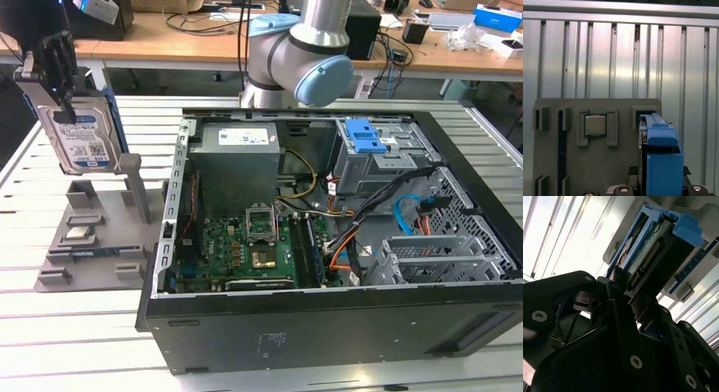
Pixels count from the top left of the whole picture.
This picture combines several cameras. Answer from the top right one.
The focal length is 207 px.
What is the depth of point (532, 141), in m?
0.338
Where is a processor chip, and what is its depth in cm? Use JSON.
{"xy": [595, 124], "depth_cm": 32.6}
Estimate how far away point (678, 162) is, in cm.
11.4
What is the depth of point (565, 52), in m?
0.351
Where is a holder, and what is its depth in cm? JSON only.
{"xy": [607, 171], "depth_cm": 33.3}
